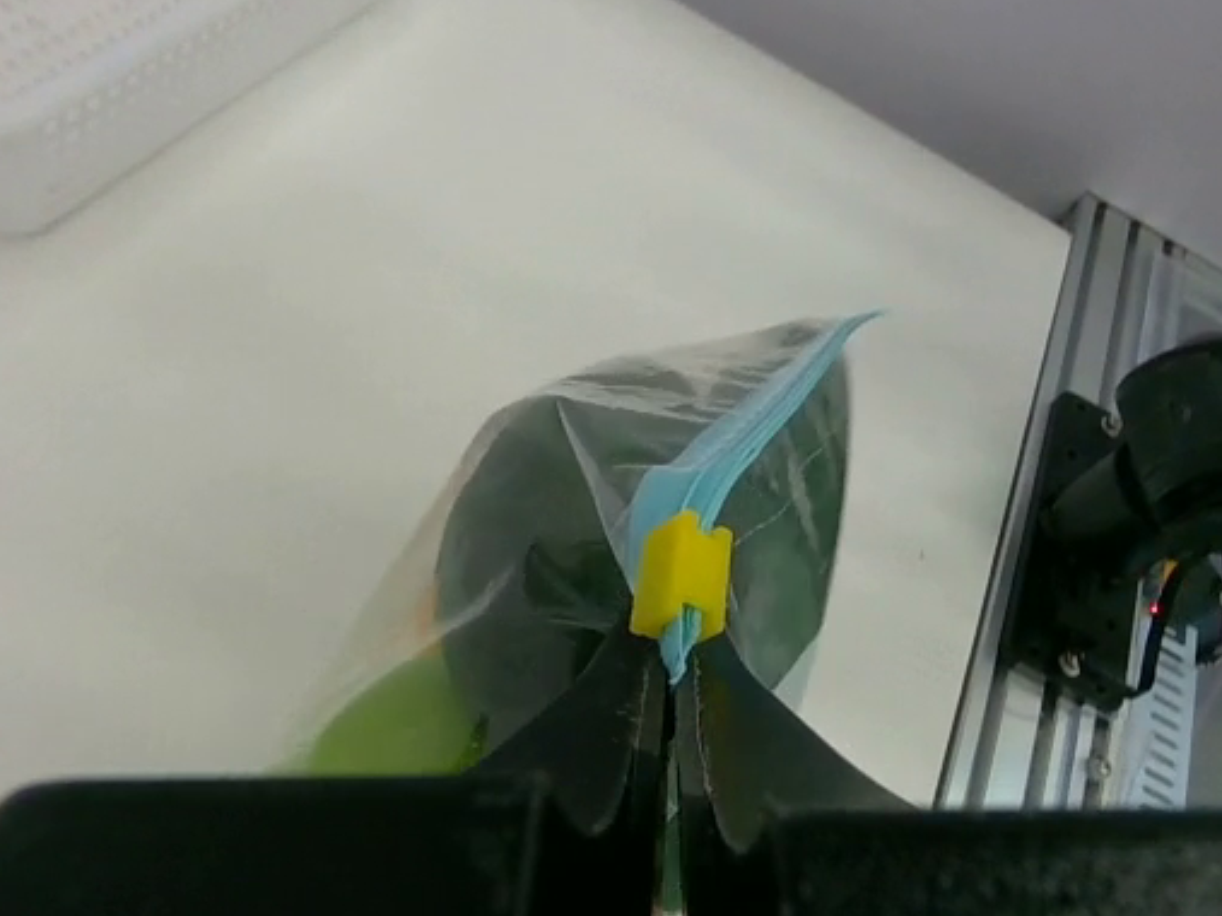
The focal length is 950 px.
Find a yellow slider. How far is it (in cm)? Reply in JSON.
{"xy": [680, 574], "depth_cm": 11.6}
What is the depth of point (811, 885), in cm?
3.2
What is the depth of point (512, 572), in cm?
16.2
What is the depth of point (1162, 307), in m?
0.669
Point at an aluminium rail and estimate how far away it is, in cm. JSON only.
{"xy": [999, 596], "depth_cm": 50.5}
